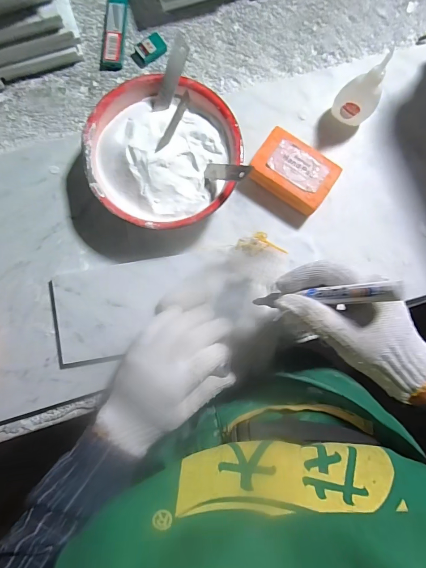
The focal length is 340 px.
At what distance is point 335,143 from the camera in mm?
430

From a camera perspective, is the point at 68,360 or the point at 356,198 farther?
the point at 356,198

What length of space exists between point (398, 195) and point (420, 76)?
0.160m

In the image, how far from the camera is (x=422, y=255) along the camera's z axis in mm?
419

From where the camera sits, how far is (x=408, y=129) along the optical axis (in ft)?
1.430

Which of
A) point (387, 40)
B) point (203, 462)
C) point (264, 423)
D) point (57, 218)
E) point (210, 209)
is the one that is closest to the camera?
point (203, 462)

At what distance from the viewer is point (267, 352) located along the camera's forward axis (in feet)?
1.285

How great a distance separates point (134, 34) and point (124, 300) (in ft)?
1.115

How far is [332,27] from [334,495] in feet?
1.735

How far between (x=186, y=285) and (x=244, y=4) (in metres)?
0.376

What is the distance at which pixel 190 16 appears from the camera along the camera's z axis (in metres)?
0.454

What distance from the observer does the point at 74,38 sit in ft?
1.353

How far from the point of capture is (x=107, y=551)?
199 mm

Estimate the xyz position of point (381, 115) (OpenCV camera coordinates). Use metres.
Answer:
(0.209, -0.208, 0.435)

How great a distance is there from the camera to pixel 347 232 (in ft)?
1.374

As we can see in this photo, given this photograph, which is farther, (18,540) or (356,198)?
(356,198)

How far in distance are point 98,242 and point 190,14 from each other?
1.057 feet

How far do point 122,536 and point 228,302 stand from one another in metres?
0.230

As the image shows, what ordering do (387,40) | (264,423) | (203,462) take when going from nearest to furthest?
(203,462) < (264,423) < (387,40)

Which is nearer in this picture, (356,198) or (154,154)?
(154,154)

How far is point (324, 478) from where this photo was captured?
9.53 inches

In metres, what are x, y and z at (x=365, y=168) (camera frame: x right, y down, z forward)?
(0.185, -0.140, 0.426)

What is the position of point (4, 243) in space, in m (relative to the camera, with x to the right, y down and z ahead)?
(-0.242, -0.047, 0.395)
